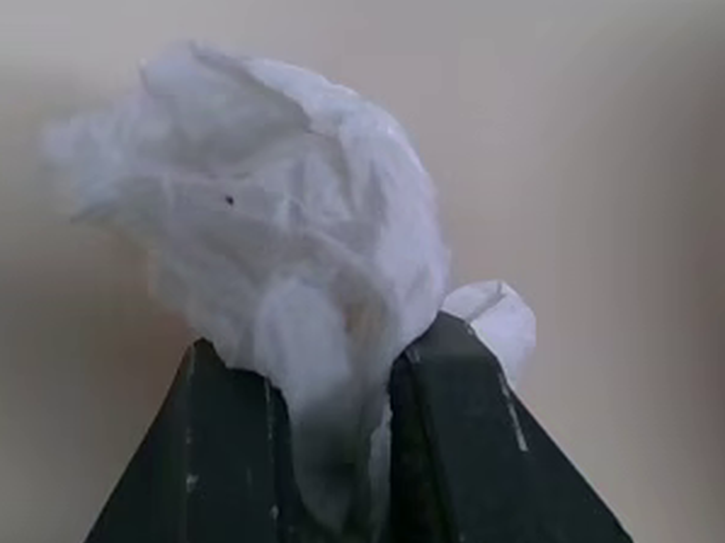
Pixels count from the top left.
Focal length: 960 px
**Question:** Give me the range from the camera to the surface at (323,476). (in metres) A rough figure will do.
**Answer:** 0.07

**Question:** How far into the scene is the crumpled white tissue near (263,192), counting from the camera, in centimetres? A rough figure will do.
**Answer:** 8

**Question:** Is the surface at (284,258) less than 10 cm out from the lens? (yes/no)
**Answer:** yes

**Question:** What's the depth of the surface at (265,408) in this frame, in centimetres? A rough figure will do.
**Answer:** 7

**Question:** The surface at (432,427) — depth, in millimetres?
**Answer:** 70

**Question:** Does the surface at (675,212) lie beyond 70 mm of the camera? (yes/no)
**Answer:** yes

